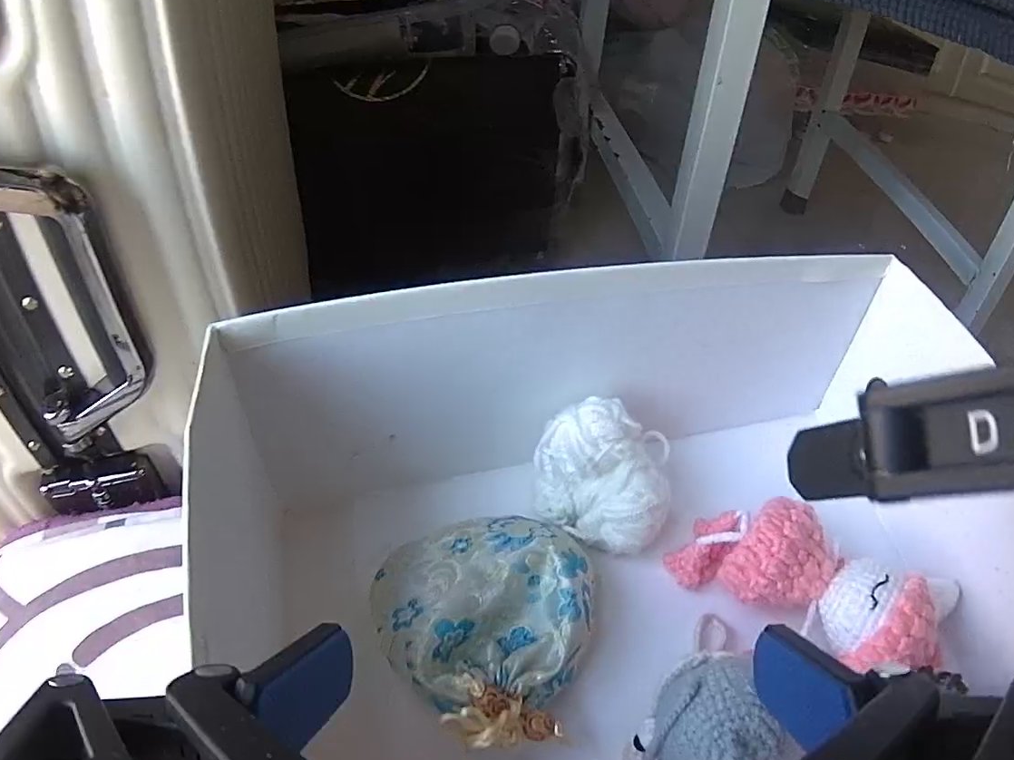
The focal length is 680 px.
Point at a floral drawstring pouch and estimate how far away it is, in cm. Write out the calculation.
Location: (487, 612)
Edge pixels: (380, 642), (593, 623)
Size in pixels = √((593 - 380)² + (642 - 623)²) = 214 px
True size ≈ 8.3 cm
Distance = focal length × true size / size in pixels = 680 × 8.3 / 214 = 26.4 cm
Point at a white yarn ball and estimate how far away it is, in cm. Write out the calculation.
Location: (600, 472)
Edge pixels: (542, 435), (669, 512)
Size in pixels = √((669 - 542)² + (512 - 435)²) = 149 px
True size ≈ 6.4 cm
Distance = focal length × true size / size in pixels = 680 × 6.4 / 149 = 29.2 cm
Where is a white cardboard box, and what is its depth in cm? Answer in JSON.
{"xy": [464, 340], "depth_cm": 25.4}
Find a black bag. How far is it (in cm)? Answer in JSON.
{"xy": [428, 159], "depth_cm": 56.4}
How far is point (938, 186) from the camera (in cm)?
101.3
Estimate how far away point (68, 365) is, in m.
0.243
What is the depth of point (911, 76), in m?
0.960
